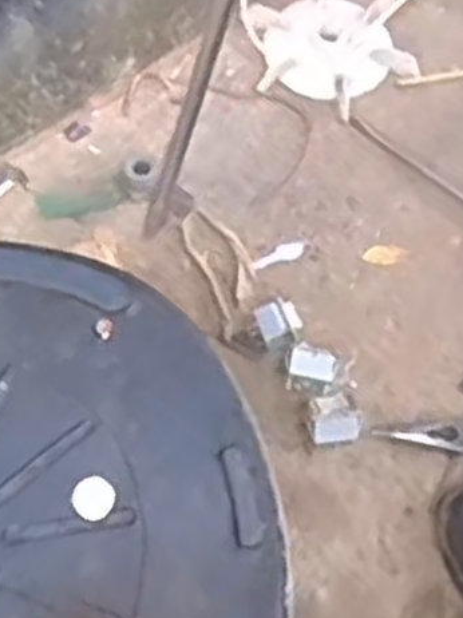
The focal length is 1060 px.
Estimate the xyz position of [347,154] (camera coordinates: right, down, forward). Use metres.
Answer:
(0.081, -0.109, 0.742)

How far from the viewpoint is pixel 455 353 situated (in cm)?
67.9

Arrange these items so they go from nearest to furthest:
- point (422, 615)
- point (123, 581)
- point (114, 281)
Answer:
1. point (123, 581)
2. point (114, 281)
3. point (422, 615)

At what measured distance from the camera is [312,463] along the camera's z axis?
0.638 m

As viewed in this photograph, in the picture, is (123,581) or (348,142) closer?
(123,581)

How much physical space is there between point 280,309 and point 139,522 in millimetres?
269

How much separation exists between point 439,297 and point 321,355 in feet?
0.341

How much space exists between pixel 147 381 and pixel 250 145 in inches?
13.92

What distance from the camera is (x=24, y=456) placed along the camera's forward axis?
1.335ft

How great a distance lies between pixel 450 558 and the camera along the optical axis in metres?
0.616

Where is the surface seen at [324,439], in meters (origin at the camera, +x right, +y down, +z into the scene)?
(0.053, 0.075, 0.626)

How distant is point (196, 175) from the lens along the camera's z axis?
72.0 cm

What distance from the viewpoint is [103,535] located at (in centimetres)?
39.5

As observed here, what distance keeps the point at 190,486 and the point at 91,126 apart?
399mm

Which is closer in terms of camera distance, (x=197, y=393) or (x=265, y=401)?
(x=197, y=393)

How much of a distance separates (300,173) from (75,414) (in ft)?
1.188

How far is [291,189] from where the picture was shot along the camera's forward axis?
72.4cm

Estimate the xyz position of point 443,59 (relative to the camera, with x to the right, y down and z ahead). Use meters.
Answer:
(0.157, -0.185, 0.782)

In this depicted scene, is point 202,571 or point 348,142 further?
point 348,142

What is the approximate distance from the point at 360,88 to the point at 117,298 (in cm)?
39.0

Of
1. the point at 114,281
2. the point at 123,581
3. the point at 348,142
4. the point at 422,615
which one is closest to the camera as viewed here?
the point at 123,581

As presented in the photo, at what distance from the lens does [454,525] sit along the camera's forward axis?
61.6 cm

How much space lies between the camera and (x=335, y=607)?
0.603 m
